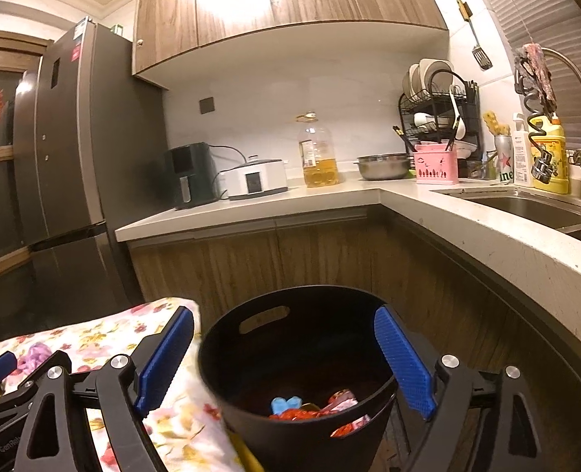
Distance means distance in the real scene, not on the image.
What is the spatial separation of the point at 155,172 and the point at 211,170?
315mm

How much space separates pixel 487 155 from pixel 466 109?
8.45 inches

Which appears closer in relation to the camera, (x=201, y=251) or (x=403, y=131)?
(x=201, y=251)

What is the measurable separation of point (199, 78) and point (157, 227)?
0.970m

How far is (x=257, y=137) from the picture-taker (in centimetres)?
127.7

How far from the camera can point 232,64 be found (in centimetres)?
111.4

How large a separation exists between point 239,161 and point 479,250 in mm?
1246

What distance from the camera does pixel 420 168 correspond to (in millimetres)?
767

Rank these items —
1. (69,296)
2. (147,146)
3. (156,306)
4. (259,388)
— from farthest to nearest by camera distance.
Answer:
1. (147,146)
2. (69,296)
3. (156,306)
4. (259,388)

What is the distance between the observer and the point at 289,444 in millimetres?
154

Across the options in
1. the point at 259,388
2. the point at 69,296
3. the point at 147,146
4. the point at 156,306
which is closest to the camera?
the point at 259,388

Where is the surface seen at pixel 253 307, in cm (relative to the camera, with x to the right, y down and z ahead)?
(-5.2, 10.1, 34.2)

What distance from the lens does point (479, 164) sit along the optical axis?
0.793 m

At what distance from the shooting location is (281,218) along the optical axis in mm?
803

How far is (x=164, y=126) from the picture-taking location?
1250 millimetres

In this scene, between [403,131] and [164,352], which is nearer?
[164,352]

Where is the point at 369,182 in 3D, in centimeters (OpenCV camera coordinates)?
(34.4, -23.4, 104.3)

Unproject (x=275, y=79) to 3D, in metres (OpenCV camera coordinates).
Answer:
(-0.074, -0.858, 1.190)

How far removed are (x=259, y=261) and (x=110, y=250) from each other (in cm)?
59.8

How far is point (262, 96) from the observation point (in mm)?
1220

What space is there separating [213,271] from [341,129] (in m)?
0.966

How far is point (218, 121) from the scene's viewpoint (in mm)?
1265

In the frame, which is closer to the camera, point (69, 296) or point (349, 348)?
point (349, 348)
